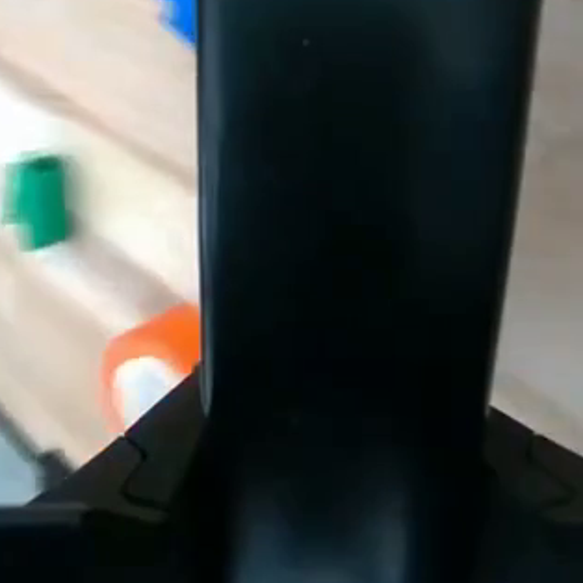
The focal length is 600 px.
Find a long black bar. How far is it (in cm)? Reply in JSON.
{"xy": [368, 36], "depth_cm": 5.6}
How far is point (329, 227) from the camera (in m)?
0.061
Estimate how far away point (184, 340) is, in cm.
20.3
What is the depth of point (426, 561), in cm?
6.8
